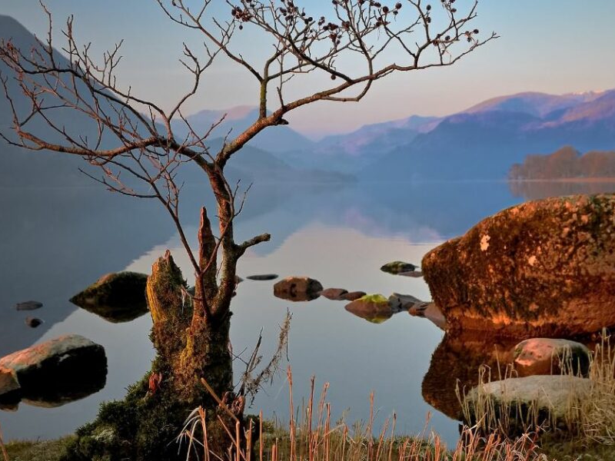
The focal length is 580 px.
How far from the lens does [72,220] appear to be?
75758 millimetres

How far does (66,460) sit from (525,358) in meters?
8.90

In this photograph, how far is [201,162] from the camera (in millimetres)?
6208

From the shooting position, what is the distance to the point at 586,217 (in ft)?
46.1

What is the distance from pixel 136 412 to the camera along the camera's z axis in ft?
21.5

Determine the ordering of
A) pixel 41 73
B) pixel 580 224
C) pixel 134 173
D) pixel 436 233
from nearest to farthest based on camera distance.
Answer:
pixel 134 173 → pixel 41 73 → pixel 580 224 → pixel 436 233

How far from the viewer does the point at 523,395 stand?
8.83m

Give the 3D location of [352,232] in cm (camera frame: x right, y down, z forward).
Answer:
(406, 17, 5183)

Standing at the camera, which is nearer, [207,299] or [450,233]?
[207,299]

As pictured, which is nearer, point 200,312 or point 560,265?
point 200,312

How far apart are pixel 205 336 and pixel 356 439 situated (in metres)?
1.99

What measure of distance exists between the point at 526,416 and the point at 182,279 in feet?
18.2

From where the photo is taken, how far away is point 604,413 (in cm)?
811

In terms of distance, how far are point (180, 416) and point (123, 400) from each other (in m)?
0.78

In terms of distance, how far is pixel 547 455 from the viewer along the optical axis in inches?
302

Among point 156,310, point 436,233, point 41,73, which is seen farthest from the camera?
point 436,233

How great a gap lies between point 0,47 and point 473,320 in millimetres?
13216

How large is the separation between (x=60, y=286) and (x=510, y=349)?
914 inches

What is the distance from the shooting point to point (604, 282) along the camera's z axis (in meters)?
13.8

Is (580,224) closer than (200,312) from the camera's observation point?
No

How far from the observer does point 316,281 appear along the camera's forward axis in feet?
78.4

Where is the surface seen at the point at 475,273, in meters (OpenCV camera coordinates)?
(4.48, 1.14, 15.26)

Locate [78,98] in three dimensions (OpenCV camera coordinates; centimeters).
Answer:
(-204, -117, 517)
